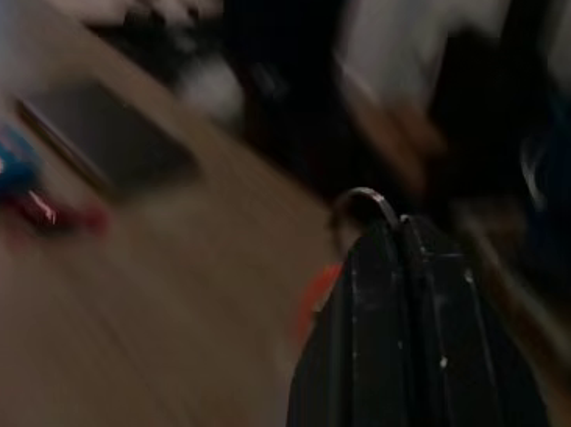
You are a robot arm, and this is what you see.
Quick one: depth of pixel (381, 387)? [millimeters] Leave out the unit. 71
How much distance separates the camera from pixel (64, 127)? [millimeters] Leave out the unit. 554
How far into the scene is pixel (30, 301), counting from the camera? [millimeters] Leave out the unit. 403
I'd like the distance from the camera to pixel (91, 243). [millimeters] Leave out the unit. 447
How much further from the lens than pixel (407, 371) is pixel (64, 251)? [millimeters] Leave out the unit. 366
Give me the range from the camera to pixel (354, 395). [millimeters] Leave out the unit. 71
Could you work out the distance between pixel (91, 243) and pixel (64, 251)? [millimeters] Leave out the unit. 18
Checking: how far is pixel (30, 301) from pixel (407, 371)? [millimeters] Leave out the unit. 374
